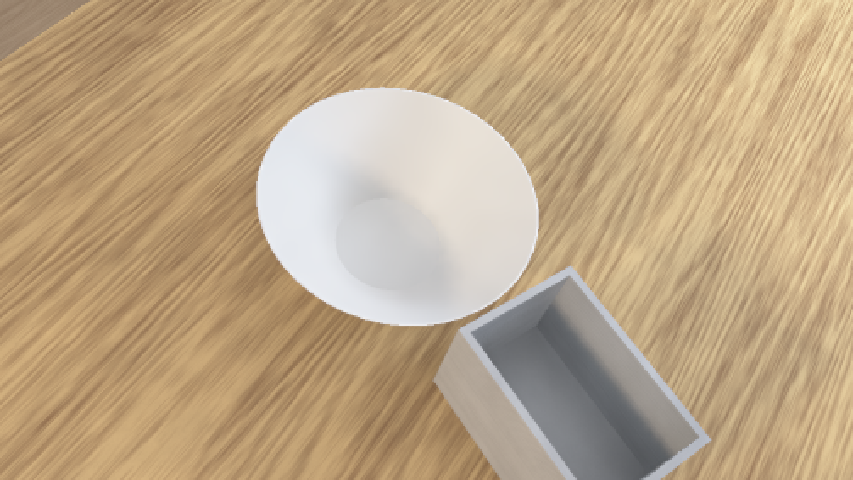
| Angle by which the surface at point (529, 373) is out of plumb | 90° |
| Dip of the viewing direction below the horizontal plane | 57° |
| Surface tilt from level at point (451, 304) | 49° |
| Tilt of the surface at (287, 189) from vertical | 42° |
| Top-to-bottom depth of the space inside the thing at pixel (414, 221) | 0.05 m |
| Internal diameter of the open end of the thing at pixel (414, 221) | 0.16 m |
